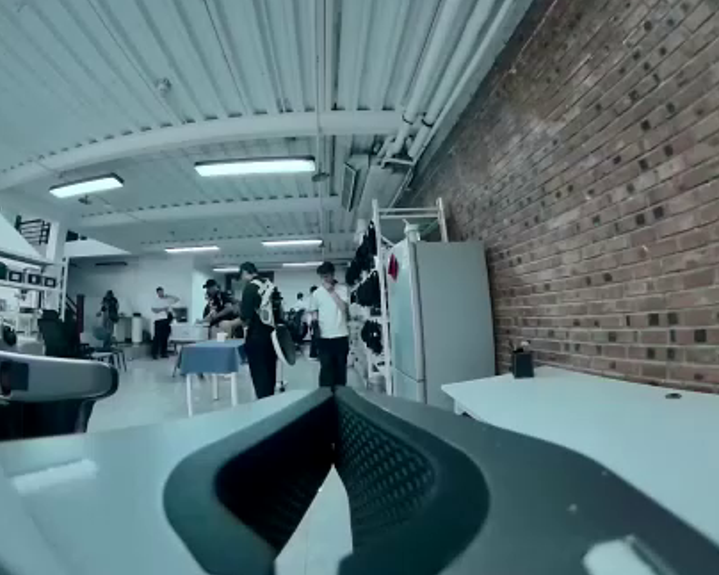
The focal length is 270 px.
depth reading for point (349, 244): 4.9 meters.
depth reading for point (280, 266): 4.8 meters.
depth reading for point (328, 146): 2.7 meters.
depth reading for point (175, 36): 1.1 meters.
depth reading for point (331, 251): 4.9 meters.
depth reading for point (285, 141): 2.5 meters.
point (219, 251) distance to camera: 4.3 meters.
